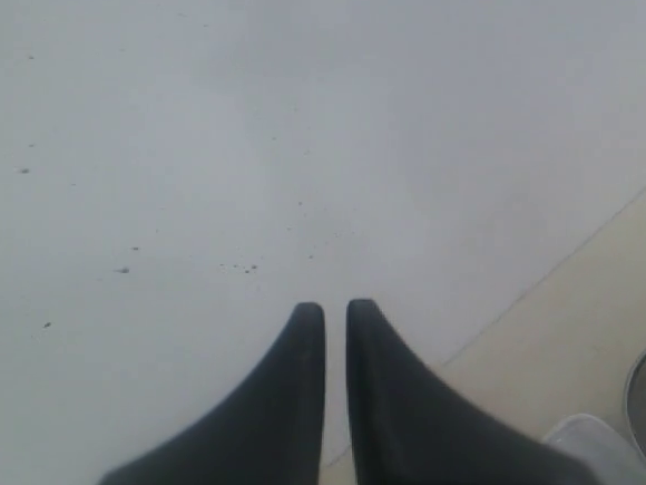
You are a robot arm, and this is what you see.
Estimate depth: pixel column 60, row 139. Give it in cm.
51.5 centimetres, roughly.

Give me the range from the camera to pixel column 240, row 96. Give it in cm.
Around 56.2 centimetres.

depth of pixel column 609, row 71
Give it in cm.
That's 71.9 centimetres.

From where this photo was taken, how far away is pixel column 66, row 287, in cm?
That's 55.8 centimetres.

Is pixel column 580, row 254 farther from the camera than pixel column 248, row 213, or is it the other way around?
Pixel column 580, row 254, it's more distant.

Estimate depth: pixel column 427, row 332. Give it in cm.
Around 75.0 centimetres.

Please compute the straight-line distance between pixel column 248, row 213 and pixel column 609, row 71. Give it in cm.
About 51.5 centimetres, straight-line.

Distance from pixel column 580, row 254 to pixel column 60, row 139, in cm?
About 68.8 centimetres.

